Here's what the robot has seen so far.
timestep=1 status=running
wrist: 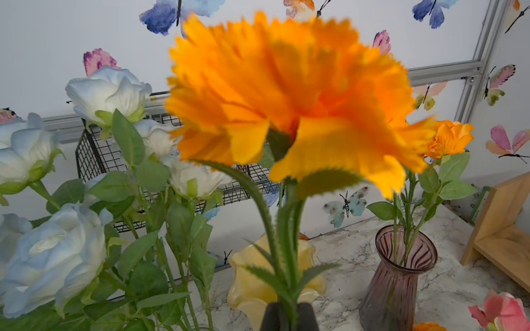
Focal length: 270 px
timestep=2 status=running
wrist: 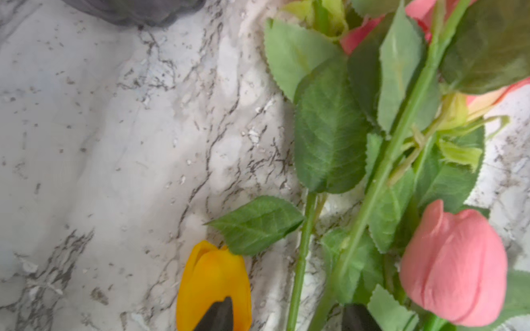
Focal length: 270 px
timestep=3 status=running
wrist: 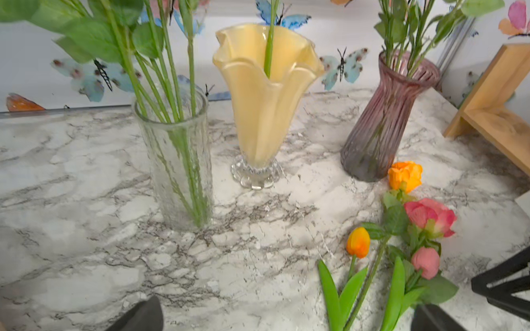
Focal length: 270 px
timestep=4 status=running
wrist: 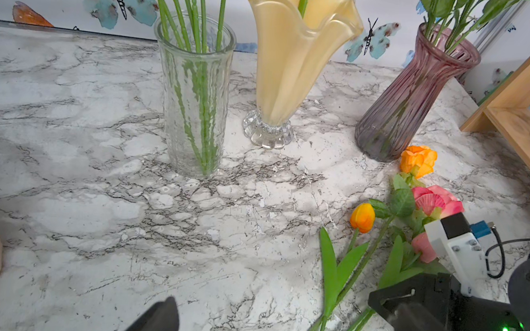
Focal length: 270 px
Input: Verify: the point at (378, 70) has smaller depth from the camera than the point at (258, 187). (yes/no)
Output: no
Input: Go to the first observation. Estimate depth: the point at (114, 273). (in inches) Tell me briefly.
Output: 11.7 inches.
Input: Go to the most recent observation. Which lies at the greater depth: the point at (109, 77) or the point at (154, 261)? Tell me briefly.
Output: The point at (109, 77) is deeper.
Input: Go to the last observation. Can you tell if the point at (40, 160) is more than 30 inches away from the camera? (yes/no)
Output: no
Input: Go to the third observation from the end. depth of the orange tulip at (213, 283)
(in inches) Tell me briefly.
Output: Roughly 4.7 inches from the viewpoint.
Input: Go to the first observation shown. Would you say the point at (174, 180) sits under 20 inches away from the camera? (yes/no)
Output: yes
